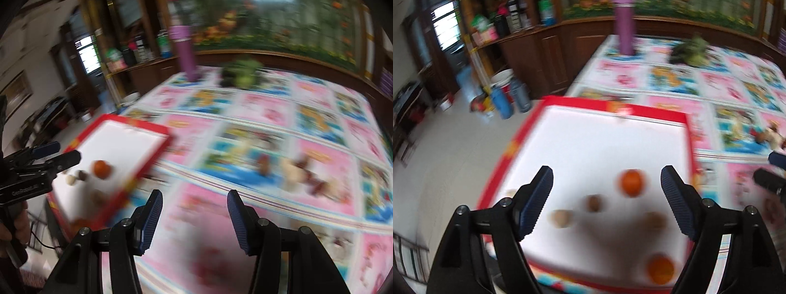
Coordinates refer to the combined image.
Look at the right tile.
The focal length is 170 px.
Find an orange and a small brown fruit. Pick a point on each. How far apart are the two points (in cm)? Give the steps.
Orange: pixel (631, 186), depth ≈ 16.9 cm
Small brown fruit: pixel (594, 203), depth ≈ 17.7 cm
Offset across the image ≈ 4.7 cm
Depth offset = 17.7 - 16.9 = 0.8 cm
Total distance = √(offset across the image² + depth offset²) = √(4.7² + 0.8²) = 4.8 cm
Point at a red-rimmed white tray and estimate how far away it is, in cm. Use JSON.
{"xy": [616, 107], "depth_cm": 26.9}
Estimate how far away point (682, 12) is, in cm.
97.3
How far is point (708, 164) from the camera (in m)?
0.211
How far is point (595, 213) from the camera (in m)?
0.173
